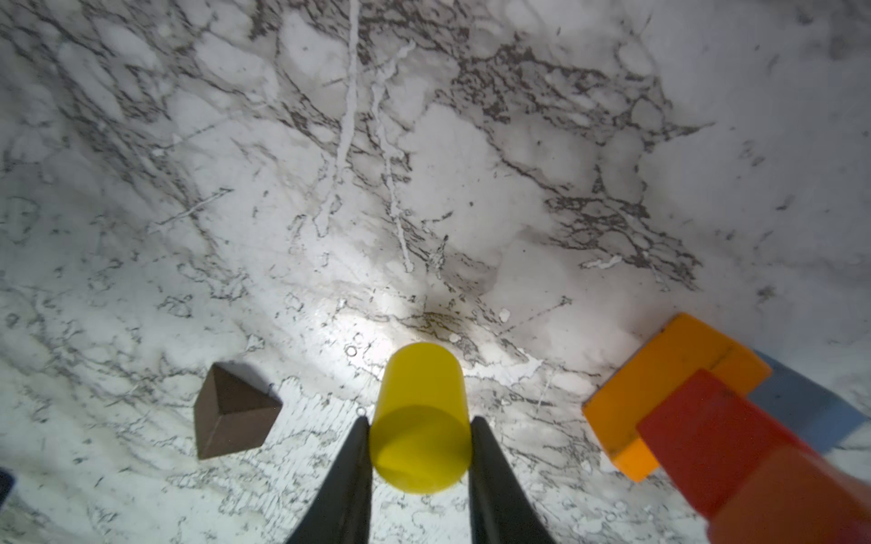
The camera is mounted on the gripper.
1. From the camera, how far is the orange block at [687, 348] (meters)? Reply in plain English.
About 0.112 m.
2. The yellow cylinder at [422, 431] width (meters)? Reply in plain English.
About 0.027 m, judging by the image.
